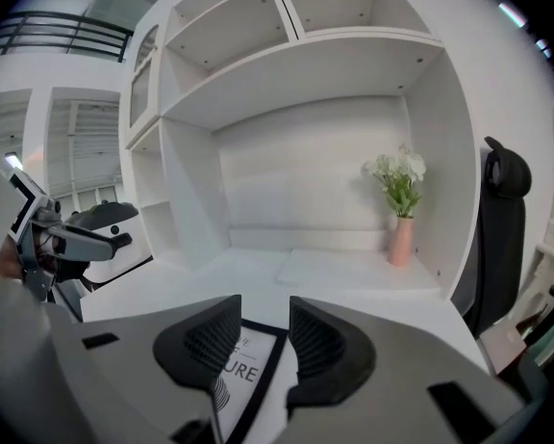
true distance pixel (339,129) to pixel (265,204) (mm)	353
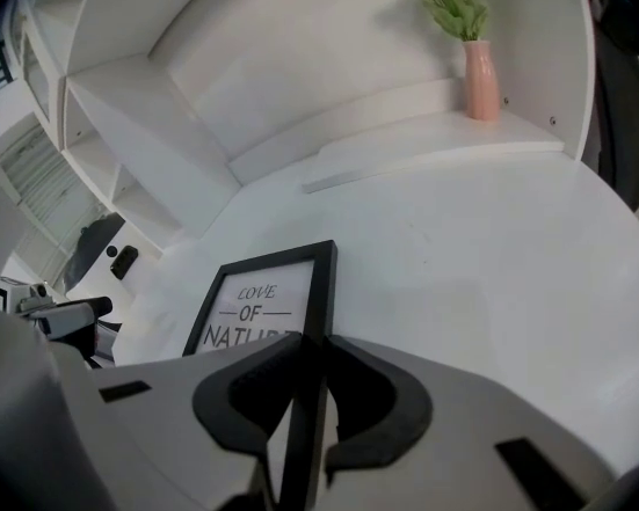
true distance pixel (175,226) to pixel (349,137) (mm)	635
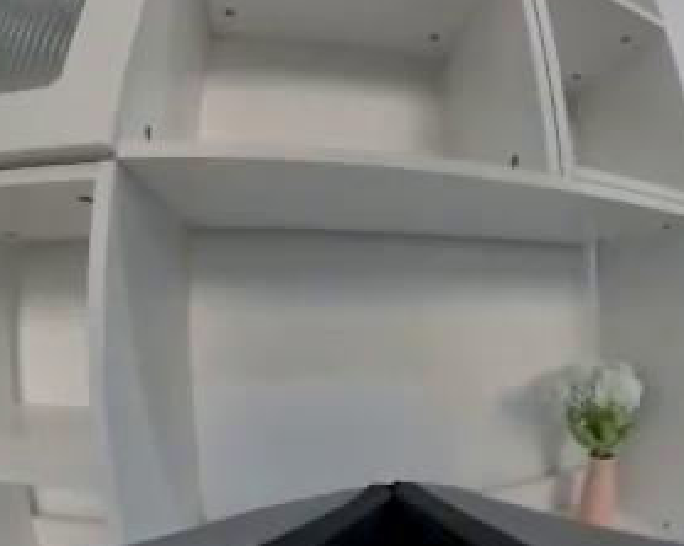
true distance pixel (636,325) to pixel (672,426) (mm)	176
